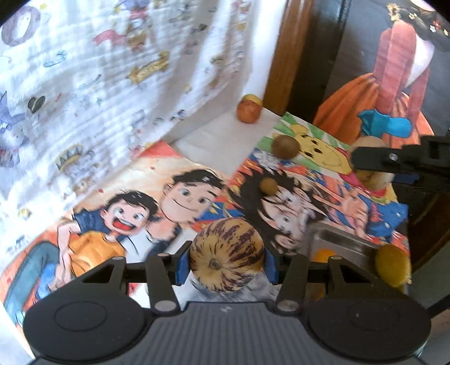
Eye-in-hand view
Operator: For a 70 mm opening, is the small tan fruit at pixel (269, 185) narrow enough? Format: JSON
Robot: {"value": true}
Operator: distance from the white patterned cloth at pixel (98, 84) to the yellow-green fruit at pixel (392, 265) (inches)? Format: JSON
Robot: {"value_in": 16.2}
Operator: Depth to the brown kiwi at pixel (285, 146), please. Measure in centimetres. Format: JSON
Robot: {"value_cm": 38.9}
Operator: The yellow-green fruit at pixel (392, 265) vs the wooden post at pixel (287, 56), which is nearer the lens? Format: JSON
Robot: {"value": "yellow-green fruit"}
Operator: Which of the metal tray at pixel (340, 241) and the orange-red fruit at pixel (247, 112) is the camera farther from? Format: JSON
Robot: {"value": "orange-red fruit"}
